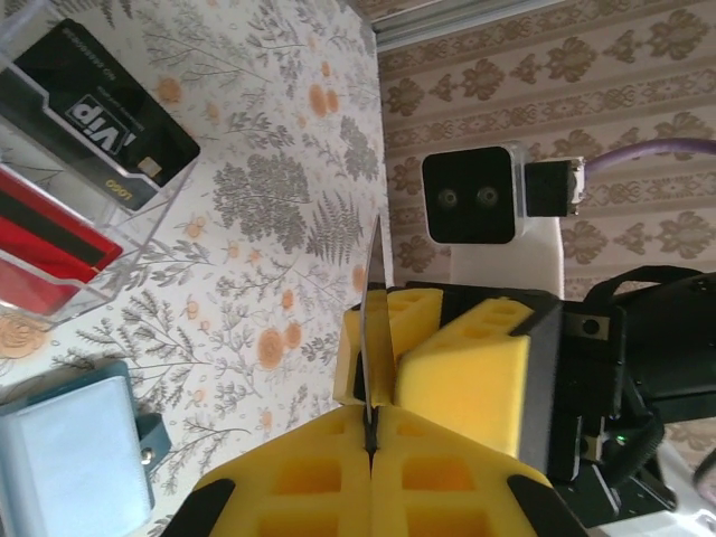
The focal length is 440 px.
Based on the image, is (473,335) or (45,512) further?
(45,512)

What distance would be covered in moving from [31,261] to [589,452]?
0.259 meters

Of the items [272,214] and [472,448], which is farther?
[272,214]

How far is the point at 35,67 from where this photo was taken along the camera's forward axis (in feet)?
0.636

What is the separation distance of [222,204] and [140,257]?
0.095 metres

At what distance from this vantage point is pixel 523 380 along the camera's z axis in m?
0.119

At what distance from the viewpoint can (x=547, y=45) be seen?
0.675m

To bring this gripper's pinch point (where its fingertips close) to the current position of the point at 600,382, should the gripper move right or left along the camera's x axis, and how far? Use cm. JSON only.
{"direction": "right", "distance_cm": 8.5}

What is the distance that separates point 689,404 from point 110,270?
1.097 feet

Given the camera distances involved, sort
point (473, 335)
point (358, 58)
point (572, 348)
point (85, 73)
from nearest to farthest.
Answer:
1. point (473, 335)
2. point (572, 348)
3. point (85, 73)
4. point (358, 58)

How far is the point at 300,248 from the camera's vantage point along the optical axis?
482mm

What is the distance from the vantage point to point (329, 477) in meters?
0.069

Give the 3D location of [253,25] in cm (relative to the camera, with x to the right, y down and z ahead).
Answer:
(-10.7, -24.0, 42.5)

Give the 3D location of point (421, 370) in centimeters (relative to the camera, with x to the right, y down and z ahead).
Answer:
(1.5, 2.6, 11.3)

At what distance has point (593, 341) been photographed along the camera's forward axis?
167 mm

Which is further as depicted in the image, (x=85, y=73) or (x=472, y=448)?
(x=85, y=73)

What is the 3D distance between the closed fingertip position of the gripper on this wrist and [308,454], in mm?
27

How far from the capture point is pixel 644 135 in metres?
0.624

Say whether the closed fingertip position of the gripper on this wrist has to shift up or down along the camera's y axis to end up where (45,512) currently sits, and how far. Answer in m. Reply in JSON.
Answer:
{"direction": "down", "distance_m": 0.092}

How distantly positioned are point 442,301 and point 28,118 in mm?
206

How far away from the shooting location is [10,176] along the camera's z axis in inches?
7.39

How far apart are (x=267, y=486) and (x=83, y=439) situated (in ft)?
0.773

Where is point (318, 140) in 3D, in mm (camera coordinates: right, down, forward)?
(-53, -156, 529)

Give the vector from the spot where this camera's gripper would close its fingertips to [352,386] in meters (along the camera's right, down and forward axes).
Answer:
(-0.004, -0.001, 0.029)

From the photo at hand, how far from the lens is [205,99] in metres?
0.361

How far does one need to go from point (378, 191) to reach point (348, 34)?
0.231 metres

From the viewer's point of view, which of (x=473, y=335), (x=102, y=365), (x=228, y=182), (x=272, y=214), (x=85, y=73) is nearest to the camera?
(x=473, y=335)
